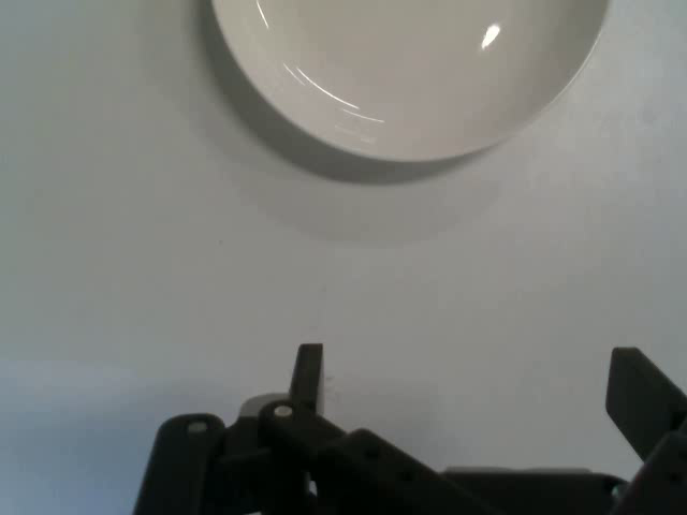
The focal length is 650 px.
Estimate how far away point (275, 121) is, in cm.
31.2
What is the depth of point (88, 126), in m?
0.312
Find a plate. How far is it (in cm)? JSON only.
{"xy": [388, 79], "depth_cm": 30.8}
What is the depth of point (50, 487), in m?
0.314
